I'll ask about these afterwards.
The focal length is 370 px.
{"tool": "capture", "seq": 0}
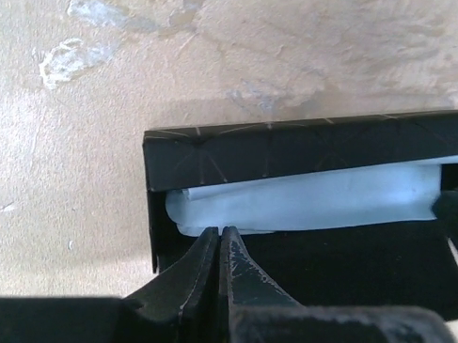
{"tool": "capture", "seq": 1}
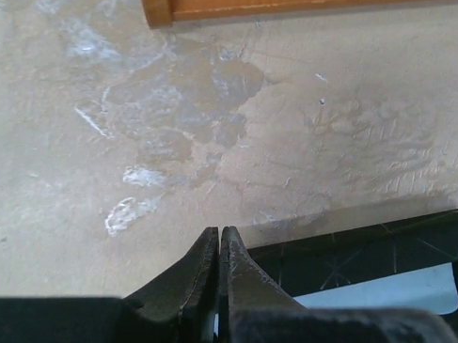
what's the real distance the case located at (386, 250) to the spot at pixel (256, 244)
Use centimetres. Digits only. 6.7
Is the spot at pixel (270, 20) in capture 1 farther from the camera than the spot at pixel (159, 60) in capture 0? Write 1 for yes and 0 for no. 1
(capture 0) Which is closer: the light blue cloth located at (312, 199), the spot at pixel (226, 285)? spot at pixel (226, 285)
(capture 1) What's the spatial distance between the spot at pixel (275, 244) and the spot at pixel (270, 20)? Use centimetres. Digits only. 11.9
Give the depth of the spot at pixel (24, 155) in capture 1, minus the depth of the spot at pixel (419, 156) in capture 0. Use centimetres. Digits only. 3.6
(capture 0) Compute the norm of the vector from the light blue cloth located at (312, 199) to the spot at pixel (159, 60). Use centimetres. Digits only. 9.3
